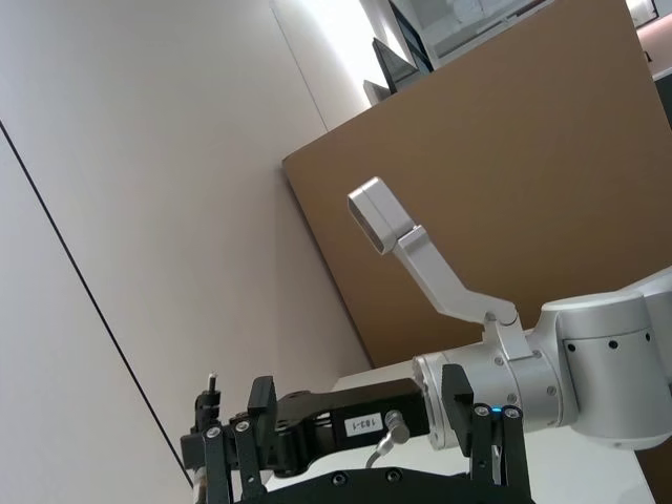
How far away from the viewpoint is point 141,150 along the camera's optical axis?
0.653 metres

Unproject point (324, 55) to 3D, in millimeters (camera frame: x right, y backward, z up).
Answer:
(-46, -1486, 687)

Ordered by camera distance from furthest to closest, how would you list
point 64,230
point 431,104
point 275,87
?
1. point 275,87
2. point 431,104
3. point 64,230

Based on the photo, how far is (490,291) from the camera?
88.1cm

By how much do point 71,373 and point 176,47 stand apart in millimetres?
646

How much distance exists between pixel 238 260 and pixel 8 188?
371mm

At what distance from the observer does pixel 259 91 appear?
1.066m

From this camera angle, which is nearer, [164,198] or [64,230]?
[64,230]

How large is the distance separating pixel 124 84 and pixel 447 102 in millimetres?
592

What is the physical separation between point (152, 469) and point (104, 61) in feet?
1.968

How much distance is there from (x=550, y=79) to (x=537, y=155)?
0.460 ft

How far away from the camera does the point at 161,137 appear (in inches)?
27.59

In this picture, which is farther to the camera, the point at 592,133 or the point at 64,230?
the point at 592,133

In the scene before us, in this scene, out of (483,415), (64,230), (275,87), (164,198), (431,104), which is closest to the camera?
(483,415)

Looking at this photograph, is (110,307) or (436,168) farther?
(436,168)

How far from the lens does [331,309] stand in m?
1.005

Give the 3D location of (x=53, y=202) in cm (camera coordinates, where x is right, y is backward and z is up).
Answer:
(-35.2, -50.7, 5.4)

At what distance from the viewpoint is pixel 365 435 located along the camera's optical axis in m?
0.241

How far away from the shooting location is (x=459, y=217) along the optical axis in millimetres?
872

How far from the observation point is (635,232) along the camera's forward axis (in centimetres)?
76.8

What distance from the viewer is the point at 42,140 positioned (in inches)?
20.43

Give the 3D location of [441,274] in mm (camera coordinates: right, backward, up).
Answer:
(66, -265, -19)

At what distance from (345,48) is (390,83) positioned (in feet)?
1.267
